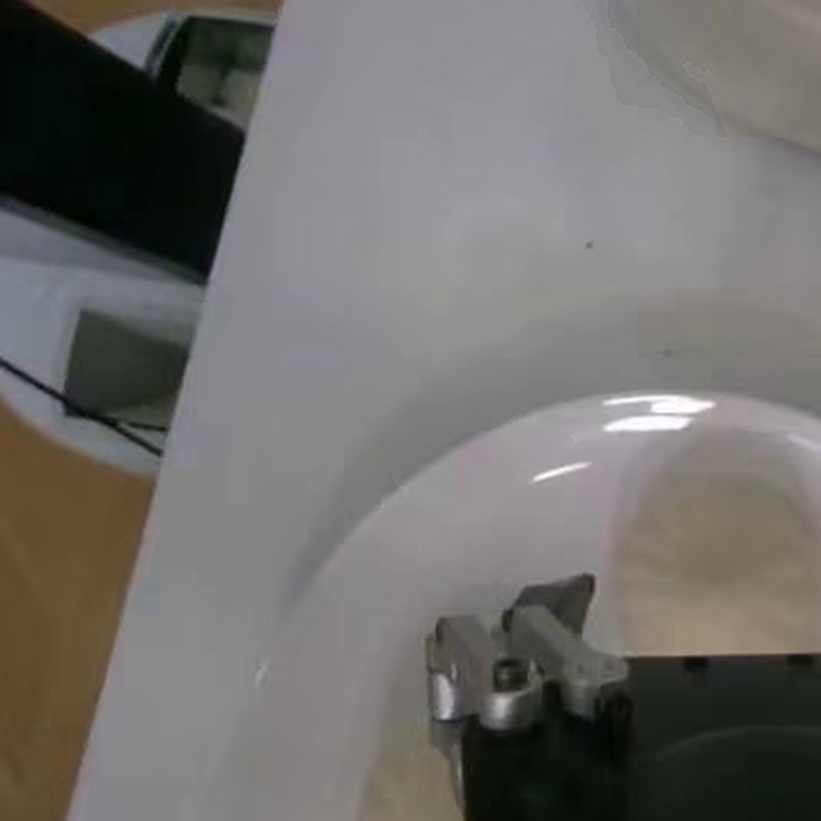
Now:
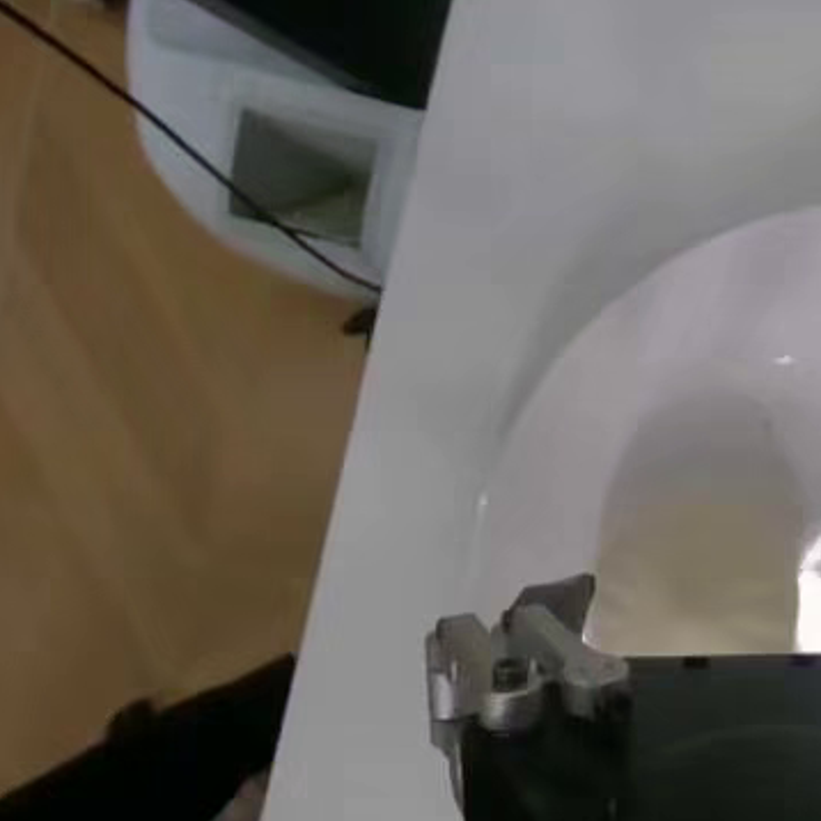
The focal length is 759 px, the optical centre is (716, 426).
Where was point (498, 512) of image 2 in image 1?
[257, 743]
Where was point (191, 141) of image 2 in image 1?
[19, 343]
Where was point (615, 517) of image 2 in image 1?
[391, 730]
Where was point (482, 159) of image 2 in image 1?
[252, 377]
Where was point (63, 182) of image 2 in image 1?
out of view
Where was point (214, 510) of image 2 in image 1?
[37, 738]
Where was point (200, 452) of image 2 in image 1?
[23, 672]
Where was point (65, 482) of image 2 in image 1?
out of view
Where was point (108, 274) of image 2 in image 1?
out of view
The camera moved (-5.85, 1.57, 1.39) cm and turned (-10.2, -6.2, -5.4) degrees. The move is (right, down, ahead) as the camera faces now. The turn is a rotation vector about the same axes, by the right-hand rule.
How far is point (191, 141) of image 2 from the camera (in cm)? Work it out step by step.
Match in image 1: (19, 343)
Lens distortion: too large to triangulate
Estimated depth ≈ 85.9 cm
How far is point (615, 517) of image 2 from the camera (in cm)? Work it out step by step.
Match in image 1: (391, 730)
Lens distortion: small
With the camera's turn undone = (391, 730) rotated by (10.2, 6.2, 5.4) degrees = (479, 549)
Shift in x = 479 − 615 = -136 px
Pixels from centre = 479 − 716 = -237 px
Depth = (focal length × move right − pixels from centre × move ahead) / shift = (759 × (-5.85) − (-237) × 1.39) / (-136) = (-4440.15 − (-329.43)) / (-136) = -4110.72 / (-136) = 30.2 cm
